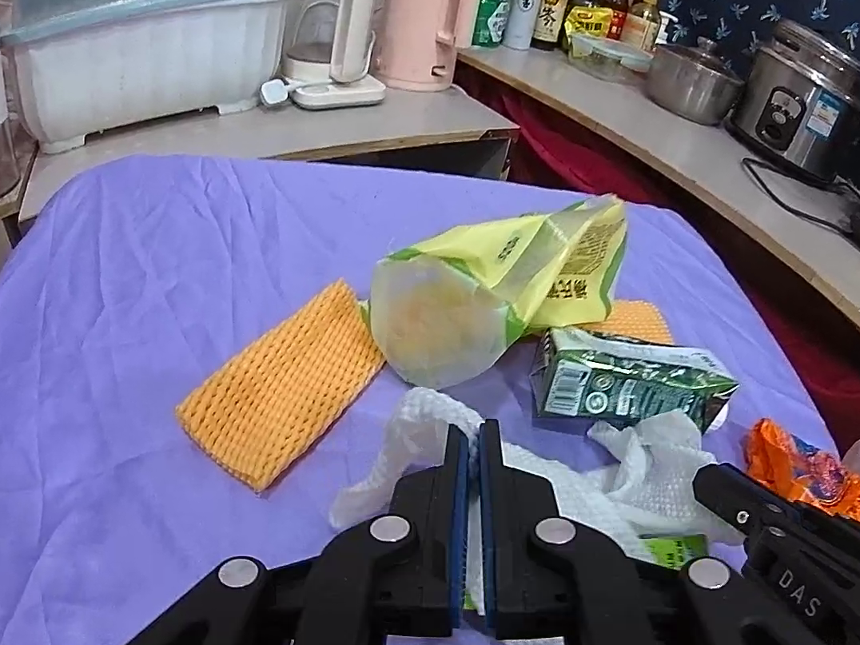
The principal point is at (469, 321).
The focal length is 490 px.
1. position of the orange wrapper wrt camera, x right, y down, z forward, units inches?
(9.3, 4.6, 10.9)
